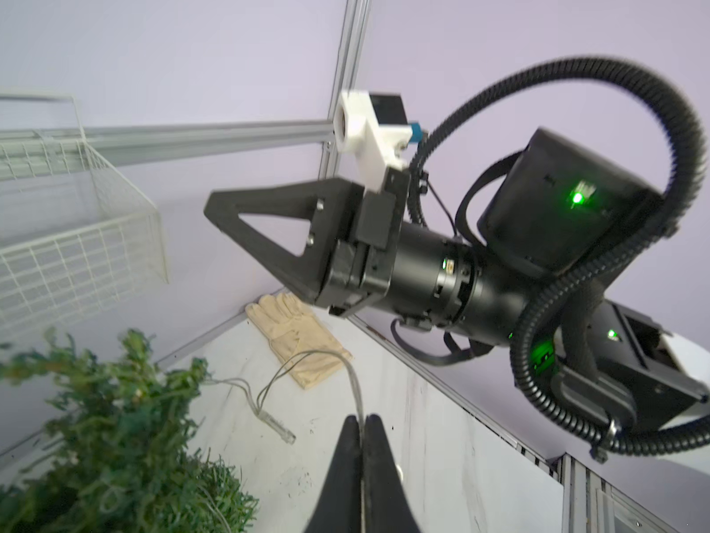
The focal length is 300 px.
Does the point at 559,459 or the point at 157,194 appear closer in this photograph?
the point at 157,194

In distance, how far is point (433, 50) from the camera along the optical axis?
49.8 centimetres

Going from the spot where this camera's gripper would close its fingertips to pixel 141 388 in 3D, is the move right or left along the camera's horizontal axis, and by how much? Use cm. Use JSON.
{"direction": "left", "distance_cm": 8.6}

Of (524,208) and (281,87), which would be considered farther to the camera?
(281,87)

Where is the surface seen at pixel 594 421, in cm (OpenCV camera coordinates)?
(12.3, 7.4, 14.8)

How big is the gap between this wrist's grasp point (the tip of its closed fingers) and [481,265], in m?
0.12

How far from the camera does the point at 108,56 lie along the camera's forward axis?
32.0 cm

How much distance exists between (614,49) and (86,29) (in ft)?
2.00

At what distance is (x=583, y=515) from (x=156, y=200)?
88.4cm

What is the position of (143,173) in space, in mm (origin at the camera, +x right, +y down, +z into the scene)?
(-279, -116, 407)

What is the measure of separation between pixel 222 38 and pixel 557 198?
449 millimetres

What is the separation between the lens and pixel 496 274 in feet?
0.58

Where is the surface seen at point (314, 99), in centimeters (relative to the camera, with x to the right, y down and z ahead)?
(-7.7, -30.2, 57.7)

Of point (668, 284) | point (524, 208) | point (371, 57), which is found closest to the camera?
point (524, 208)

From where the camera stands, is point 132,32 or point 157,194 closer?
point 132,32

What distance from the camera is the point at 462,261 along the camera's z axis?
0.18 m

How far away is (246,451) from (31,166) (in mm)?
445

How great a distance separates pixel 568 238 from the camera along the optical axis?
14.6cm

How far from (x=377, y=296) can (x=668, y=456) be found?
0.17 m

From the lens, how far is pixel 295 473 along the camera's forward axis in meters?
0.49

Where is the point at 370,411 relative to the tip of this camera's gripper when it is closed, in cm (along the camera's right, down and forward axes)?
(2.8, 22.2, 50.5)

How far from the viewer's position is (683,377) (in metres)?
0.15

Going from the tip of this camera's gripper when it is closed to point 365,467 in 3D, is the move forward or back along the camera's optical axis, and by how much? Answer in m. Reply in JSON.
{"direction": "back", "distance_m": 0.024}

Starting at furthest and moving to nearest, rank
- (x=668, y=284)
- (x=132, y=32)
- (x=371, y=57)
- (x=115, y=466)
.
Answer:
(x=371, y=57), (x=668, y=284), (x=132, y=32), (x=115, y=466)

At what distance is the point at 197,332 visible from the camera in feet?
2.10

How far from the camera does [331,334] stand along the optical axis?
0.72 meters

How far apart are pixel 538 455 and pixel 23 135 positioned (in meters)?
0.94
